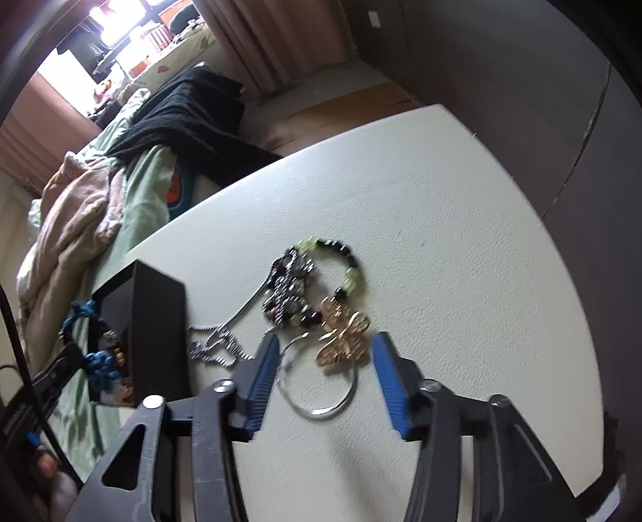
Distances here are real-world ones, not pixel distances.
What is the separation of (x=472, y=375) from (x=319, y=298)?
0.345 feet

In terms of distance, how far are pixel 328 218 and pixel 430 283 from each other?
86 millimetres

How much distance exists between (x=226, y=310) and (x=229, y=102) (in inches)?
39.67

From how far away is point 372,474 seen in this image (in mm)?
107

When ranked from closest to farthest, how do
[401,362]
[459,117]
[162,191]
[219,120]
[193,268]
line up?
[401,362] < [193,268] < [162,191] < [459,117] < [219,120]

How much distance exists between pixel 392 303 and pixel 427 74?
925mm

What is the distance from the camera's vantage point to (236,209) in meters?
0.21

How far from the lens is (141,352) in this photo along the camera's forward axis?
0.13 metres

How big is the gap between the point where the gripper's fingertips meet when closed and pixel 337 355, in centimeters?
1.7

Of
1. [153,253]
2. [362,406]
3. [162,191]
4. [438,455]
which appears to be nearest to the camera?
[438,455]

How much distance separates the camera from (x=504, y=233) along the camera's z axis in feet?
0.42

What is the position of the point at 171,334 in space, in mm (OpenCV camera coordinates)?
(-124, 47, 169)

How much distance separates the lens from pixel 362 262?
0.516ft

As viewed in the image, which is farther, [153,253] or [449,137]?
[153,253]

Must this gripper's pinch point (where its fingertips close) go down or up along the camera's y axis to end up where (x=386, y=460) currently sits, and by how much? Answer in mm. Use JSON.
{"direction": "down", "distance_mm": 68}

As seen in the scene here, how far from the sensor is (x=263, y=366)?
3.43 inches

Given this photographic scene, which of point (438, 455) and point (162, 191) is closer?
point (438, 455)

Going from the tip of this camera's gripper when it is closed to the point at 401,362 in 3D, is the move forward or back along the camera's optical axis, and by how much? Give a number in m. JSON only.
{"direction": "back", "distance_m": 0.041}

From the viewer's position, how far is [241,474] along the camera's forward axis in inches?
4.99

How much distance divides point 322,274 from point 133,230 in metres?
0.36

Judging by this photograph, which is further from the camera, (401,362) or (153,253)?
(153,253)

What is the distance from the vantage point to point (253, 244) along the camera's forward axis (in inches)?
7.57

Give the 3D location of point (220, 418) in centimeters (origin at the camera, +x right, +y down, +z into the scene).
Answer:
(-3.0, 4.1, 5.9)

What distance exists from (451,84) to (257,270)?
2.657 ft

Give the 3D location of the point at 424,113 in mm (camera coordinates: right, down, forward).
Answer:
(95, -155, 184)

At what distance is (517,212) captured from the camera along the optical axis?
0.421 feet

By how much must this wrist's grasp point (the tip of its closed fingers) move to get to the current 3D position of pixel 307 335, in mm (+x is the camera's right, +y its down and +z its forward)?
(-12, 1, 23)
